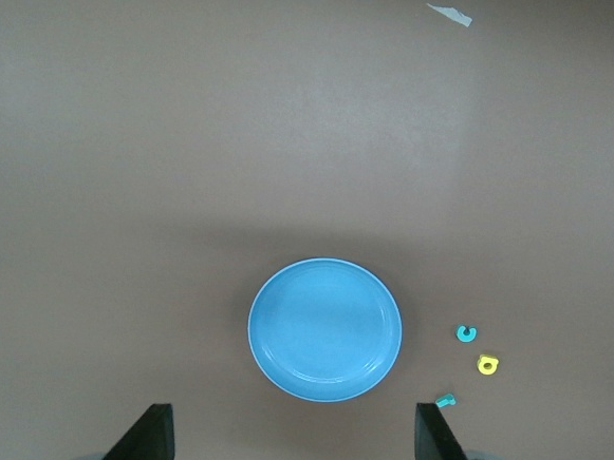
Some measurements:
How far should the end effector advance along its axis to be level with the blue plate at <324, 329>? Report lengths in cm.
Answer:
roughly 38.0 cm
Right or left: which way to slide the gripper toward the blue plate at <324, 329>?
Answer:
right
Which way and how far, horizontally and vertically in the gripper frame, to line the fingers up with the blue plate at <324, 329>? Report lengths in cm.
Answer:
1.4 cm to the right; 6.8 cm down
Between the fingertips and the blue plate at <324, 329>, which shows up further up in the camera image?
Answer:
the blue plate at <324, 329>
